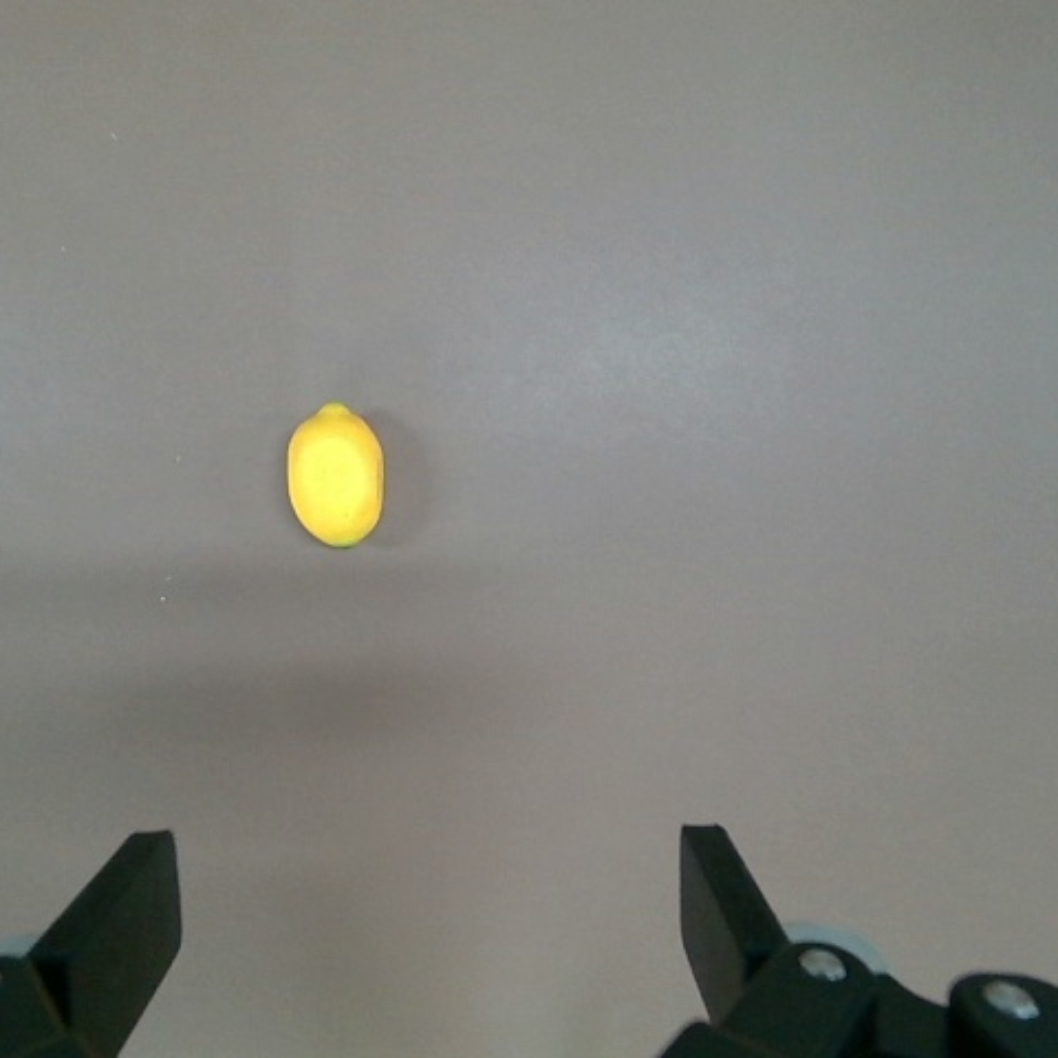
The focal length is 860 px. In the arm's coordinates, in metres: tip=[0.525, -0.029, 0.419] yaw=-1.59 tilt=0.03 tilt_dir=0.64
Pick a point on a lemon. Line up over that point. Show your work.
Lemon: at (336, 452)
Spot straight below the gripper: (476, 563)
Gap right in the image ≈ -0.083 m
Gap up in the image ≈ 0.075 m
Image right, in the arm's axes = (cos(yaw), sin(yaw)) = (cos(-1.59), sin(-1.59)) = (-0.019, -1.000)
Image up, in the arm's axes = (-sin(yaw), cos(yaw)) = (1.000, -0.019)
Move = gap right × image right + gap up × image up = -0.083 × (-0.019, -1.000) + 0.075 × (1.000, -0.019) = (0.077, 0.082) m
New position = tip + move = (0.525, -0.029) + (0.077, 0.082) = (0.602, 0.053) m
Distance to move = √(0.077² + 0.082²) = 0.112 m
Already lined up (within 0.02 m)? 0.112 ≥ 0.02, so no
